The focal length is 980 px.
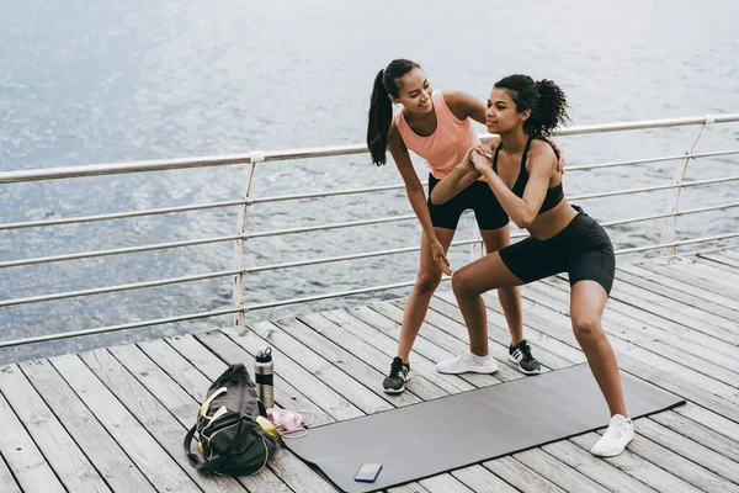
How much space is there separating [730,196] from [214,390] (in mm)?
19989

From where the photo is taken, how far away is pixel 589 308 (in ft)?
12.6

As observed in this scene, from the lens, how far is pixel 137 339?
18359 mm

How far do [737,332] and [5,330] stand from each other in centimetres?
1578

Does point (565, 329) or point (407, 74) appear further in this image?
point (565, 329)

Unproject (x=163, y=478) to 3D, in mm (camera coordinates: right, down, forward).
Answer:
(-783, 882, 3740)

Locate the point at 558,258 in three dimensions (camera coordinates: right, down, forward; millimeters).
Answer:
(789, 49, 4109)

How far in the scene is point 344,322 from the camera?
5.45m

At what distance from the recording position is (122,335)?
760 inches

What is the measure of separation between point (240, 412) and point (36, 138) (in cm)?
2266

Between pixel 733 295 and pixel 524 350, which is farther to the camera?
pixel 733 295

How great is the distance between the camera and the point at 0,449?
156 inches

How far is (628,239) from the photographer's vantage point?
1916 cm

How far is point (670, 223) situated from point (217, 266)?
13.9 m

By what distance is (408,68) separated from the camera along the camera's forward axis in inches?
155

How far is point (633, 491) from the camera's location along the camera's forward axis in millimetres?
3654

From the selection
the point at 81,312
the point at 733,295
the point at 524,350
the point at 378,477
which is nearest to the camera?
the point at 378,477

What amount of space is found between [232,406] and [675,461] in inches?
69.7

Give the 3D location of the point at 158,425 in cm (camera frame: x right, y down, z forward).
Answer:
(-90, 76, 418)

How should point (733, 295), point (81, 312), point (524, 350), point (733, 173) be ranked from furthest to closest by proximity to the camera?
point (733, 173) → point (81, 312) → point (733, 295) → point (524, 350)

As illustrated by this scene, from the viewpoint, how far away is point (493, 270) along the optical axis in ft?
13.9

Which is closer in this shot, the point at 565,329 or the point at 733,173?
the point at 565,329

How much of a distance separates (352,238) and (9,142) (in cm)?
988
